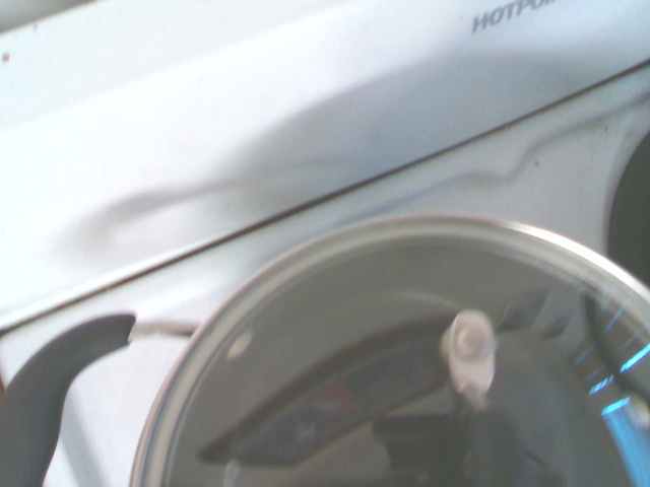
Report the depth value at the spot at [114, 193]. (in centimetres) 20.9 cm.
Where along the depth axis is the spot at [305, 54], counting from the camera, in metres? 0.191 m.
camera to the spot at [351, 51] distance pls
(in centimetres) 20.1 cm.
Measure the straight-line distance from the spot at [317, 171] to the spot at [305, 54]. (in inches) 2.9 in.
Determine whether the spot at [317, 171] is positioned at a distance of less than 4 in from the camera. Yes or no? No.
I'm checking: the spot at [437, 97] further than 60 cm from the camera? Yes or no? No.
